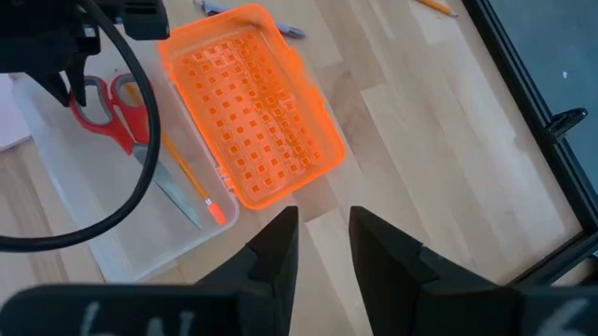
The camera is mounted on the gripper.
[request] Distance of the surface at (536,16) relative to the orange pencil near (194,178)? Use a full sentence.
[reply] A string stretched from the orange pencil near (194,178) to the surface at (536,16) would measure 1582 mm.
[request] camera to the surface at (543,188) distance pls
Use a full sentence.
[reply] Looking through the camera, the surface at (543,188) is about 445 mm away.
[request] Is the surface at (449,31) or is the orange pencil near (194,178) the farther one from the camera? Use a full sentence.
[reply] Of the surface at (449,31) and the orange pencil near (194,178), the more remote from the camera is the surface at (449,31).
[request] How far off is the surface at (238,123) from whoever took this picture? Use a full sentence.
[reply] From the viewpoint of this photo, the surface at (238,123) is 355 mm away.
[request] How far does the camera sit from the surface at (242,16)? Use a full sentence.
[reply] From the lens, the surface at (242,16) is about 362 mm away.
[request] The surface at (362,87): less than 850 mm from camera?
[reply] yes
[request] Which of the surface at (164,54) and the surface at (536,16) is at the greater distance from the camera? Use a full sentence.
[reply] Between the surface at (164,54) and the surface at (536,16), the greater distance from the camera belongs to the surface at (536,16).
